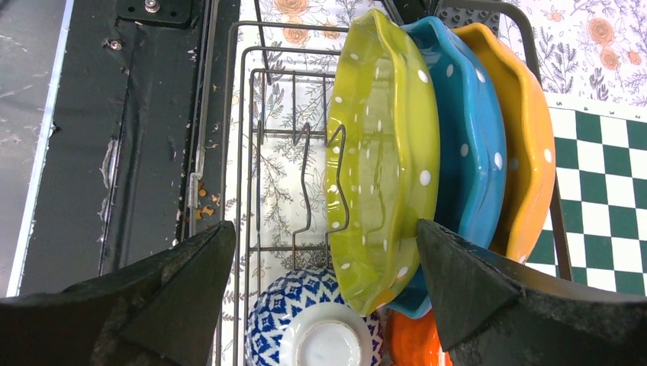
Which one, the yellow plate located at (519,93) or the dotted yellow-green plate located at (403,137), is farther from the gripper's fingertips?
(A) the dotted yellow-green plate (B) the yellow plate
Answer: B
Does sliding the rack located at (306,133) across to the dotted yellow-green plate located at (403,137) bring it closer to the camera or take it farther from the camera?
(A) farther (B) closer
Answer: B
From the gripper's point of view, is the rack located at (306,133) more than 5cm off center from its aim line?
(A) No (B) Yes
Answer: B
